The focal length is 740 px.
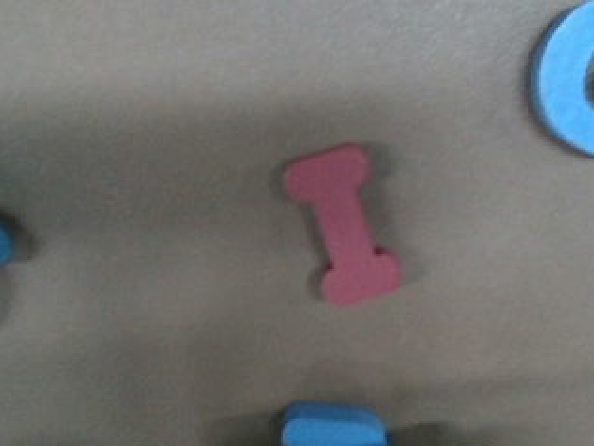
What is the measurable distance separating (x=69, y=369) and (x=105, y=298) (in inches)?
0.71

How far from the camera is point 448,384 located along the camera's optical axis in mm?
160

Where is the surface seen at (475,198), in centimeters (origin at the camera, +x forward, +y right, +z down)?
(15.0, 3.7, -0.5)

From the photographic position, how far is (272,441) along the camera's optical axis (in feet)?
0.54

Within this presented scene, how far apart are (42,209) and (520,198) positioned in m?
0.10

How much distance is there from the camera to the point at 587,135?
13.9 cm

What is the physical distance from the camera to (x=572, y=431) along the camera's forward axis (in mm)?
160

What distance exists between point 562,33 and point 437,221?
0.04 m

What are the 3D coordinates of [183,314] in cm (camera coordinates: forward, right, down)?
(15.9, -2.4, 1.9)

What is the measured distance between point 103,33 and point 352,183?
5.7cm

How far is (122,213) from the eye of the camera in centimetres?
15.5

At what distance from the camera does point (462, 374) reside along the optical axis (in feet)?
0.52

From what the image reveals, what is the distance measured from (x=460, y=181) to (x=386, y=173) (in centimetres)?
1.5

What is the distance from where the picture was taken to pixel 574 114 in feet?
0.45

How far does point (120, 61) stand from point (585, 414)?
0.409ft

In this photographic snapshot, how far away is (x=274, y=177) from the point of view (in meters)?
0.15

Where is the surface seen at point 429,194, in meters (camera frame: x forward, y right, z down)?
(0.151, 0.028, -0.006)

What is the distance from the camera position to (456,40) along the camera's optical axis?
14.3 cm
